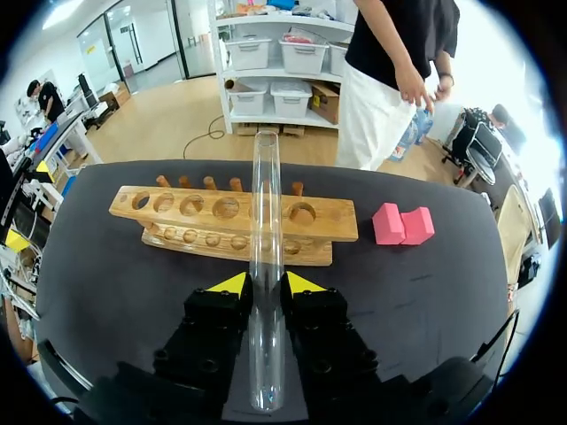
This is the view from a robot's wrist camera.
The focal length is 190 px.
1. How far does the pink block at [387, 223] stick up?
about 3.7cm
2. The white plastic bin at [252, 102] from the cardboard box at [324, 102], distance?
about 56.0cm
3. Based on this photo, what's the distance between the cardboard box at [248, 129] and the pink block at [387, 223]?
about 151.9cm
